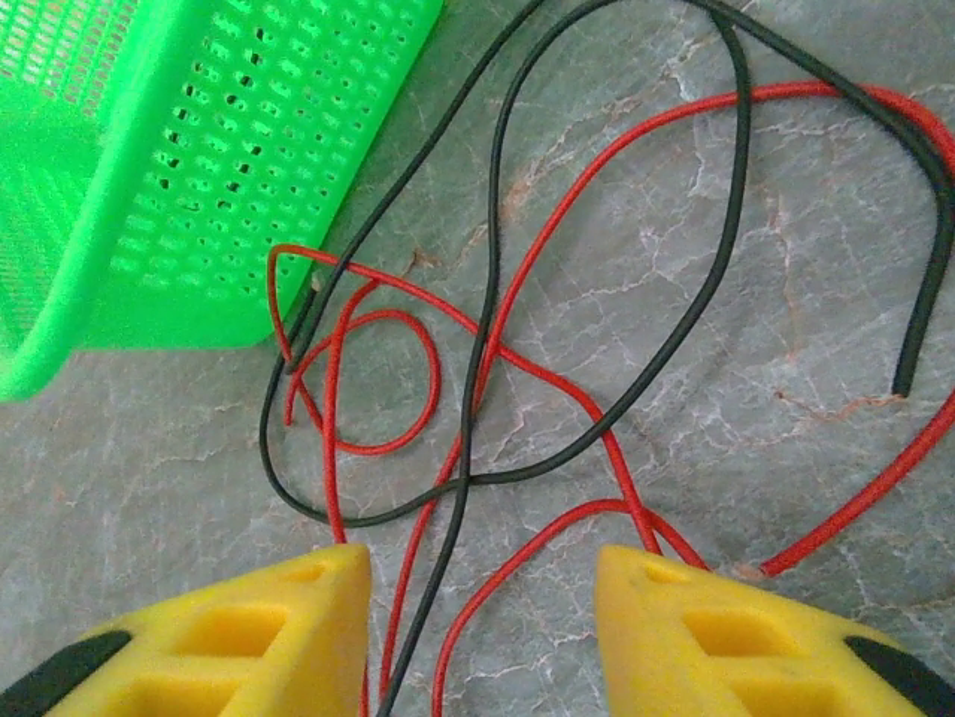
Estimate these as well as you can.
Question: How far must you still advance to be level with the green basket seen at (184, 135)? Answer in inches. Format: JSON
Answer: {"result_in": 4.5}

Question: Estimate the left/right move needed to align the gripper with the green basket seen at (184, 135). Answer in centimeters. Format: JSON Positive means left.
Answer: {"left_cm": 9.0}

